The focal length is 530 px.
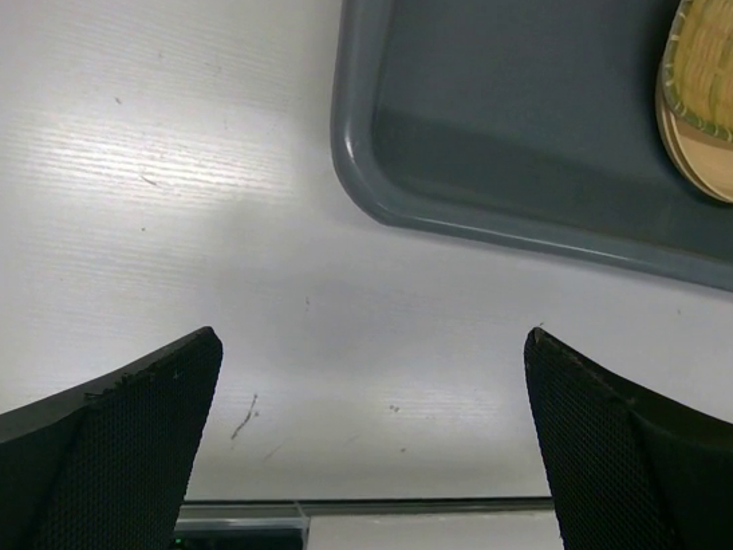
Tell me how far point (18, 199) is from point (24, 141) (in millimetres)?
40

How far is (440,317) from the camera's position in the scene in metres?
0.46

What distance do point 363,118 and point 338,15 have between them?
17.3 centimetres

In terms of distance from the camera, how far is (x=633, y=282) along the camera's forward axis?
1.635ft

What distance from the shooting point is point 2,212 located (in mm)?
369

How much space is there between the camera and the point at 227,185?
400 mm

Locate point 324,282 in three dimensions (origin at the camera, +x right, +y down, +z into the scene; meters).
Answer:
(-0.033, 0.006, 0.428)

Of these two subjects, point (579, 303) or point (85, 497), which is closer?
point (85, 497)

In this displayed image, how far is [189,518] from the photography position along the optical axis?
42.0 centimetres

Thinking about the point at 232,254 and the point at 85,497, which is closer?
the point at 85,497

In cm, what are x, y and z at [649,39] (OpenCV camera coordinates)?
(25.7, -21.4, 46.3)

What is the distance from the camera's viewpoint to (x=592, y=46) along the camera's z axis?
17.82 inches

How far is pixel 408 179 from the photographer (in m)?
0.43

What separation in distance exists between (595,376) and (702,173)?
45.9 cm

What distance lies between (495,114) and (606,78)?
4.50 inches

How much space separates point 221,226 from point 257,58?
0.13m

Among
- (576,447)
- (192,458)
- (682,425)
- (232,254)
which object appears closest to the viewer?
(682,425)

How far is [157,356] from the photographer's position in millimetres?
121

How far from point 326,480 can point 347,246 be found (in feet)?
0.66

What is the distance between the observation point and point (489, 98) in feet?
1.43

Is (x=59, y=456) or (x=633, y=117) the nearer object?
(x=59, y=456)

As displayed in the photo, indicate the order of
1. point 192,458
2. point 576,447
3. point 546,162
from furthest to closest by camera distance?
point 546,162 > point 192,458 > point 576,447

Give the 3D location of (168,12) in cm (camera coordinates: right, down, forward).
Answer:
(-14.0, -18.5, 37.5)
